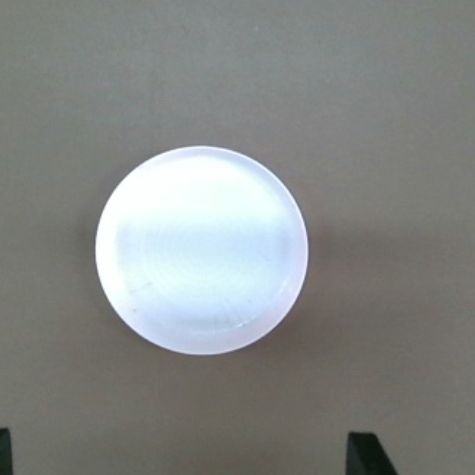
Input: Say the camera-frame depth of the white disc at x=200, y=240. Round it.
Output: 0.51 meters
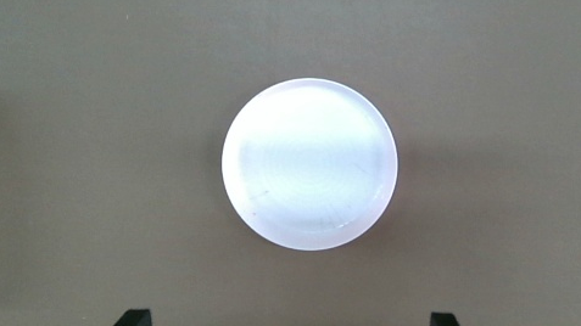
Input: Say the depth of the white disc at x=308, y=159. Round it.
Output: 0.51 meters
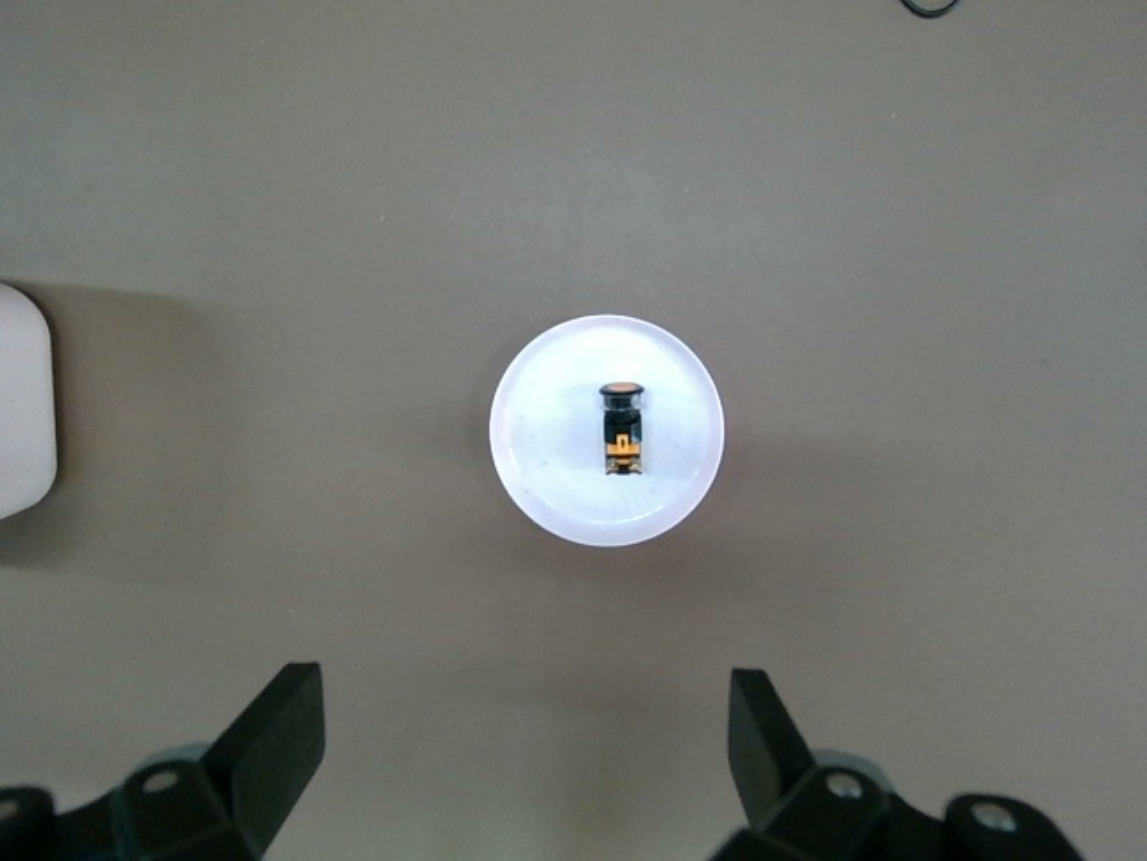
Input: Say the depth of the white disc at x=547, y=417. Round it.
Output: 0.56 meters
